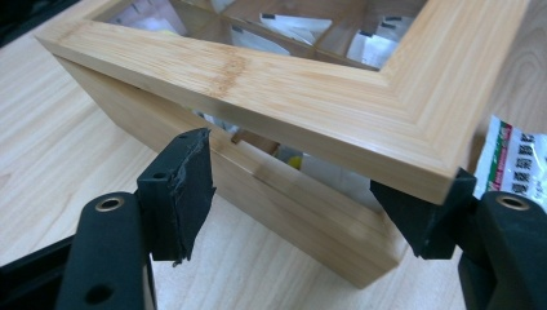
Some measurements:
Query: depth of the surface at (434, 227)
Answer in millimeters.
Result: 72 mm
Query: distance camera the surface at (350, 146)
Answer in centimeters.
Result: 7.0 cm
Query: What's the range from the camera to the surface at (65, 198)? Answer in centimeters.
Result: 20.6 cm
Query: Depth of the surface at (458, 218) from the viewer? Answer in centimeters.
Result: 7.2 cm
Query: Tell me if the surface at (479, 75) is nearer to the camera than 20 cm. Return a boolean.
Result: True
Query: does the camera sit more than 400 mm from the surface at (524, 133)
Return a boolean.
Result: False
